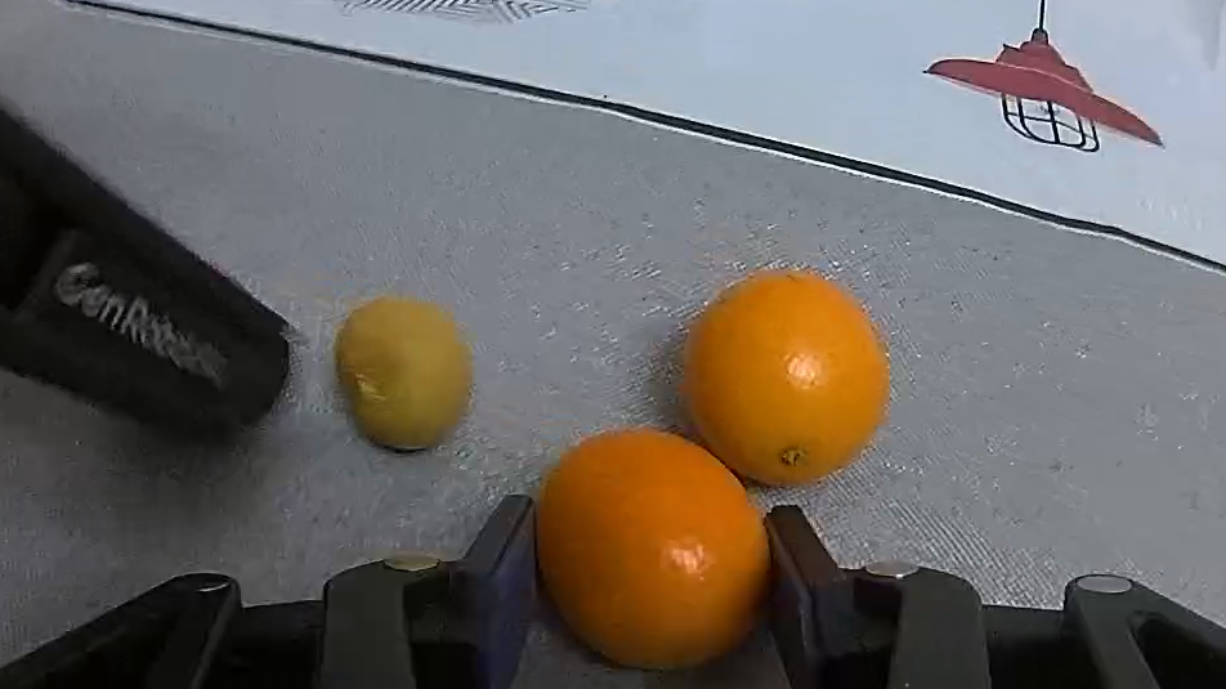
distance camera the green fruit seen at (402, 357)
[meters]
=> 0.168 m, roughly.
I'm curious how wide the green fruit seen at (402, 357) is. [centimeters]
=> 2.5 cm or so.
